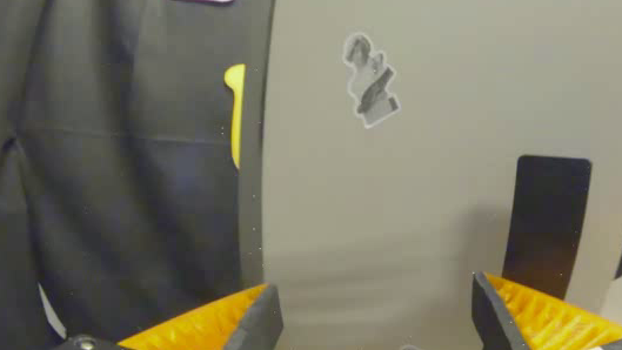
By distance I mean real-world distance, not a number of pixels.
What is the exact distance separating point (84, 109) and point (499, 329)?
2.924 feet

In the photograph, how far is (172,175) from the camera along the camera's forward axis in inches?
31.76

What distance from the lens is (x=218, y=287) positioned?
849 millimetres

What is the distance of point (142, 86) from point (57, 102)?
229mm

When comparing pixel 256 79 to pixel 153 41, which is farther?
pixel 153 41

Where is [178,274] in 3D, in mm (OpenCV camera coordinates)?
(-315, 277, 830)

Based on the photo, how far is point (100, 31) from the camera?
733mm

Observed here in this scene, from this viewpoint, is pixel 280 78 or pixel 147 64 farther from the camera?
pixel 147 64

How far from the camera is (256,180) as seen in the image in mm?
306

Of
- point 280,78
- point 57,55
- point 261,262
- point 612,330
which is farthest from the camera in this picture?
point 57,55

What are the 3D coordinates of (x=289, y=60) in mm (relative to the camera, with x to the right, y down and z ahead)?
(-17, -97, 270)

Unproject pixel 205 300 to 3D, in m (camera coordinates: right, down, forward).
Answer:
(-0.260, 0.354, 0.850)

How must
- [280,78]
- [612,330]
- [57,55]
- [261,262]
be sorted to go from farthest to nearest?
1. [57,55]
2. [261,262]
3. [280,78]
4. [612,330]

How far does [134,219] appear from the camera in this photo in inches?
31.32

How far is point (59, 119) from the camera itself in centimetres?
72.9

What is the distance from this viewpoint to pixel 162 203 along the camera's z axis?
2.649 ft

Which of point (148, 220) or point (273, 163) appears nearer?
point (273, 163)

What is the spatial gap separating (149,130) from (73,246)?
0.382 metres

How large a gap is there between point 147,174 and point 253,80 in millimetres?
601

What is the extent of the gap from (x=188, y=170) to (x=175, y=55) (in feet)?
0.968

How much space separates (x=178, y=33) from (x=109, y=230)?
54.2 cm

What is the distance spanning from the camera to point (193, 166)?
0.814m

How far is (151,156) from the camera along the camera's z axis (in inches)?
31.18
